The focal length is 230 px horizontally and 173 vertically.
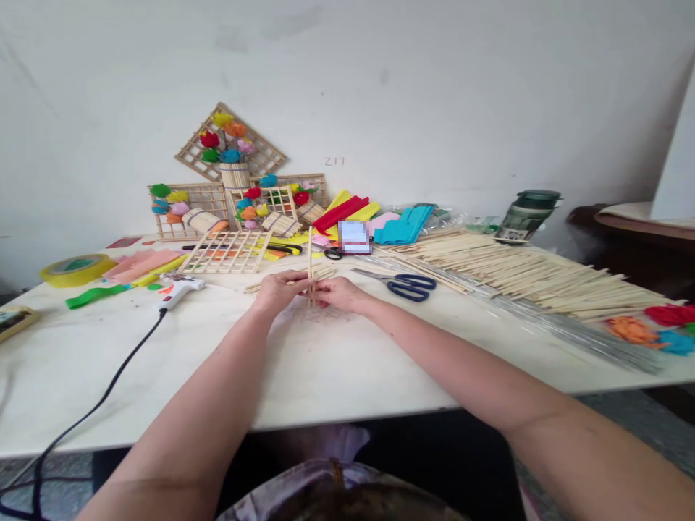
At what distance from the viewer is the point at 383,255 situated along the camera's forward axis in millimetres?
582

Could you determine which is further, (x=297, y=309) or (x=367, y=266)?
(x=367, y=266)

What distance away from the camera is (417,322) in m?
0.313

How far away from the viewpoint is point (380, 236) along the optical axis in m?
0.654

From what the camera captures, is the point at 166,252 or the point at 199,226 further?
the point at 199,226

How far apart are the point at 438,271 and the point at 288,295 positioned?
339 mm

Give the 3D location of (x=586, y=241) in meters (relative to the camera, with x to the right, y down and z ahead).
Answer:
(1.032, -0.113, 1.173)

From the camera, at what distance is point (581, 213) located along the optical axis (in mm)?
1041

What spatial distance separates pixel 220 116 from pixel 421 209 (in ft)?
2.108

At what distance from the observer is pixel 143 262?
0.483 meters

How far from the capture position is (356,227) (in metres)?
0.644

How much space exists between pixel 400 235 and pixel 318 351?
0.448m

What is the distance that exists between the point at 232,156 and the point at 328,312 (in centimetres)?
58.1

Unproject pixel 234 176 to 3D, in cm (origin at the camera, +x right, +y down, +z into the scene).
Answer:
(-31.8, -31.4, 59.2)

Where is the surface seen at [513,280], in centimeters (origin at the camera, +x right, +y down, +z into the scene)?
(30.7, 5.1, 48.4)

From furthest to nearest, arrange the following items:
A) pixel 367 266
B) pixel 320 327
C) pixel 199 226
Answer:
pixel 199 226
pixel 367 266
pixel 320 327

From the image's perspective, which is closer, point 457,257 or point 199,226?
point 457,257

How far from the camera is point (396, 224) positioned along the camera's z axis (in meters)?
0.702

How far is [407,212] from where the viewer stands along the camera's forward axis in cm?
77.0

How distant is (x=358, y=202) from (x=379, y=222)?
0.375 feet

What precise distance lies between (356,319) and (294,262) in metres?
0.244

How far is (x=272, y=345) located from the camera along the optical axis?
1.048ft

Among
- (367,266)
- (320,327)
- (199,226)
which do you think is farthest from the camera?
(199,226)
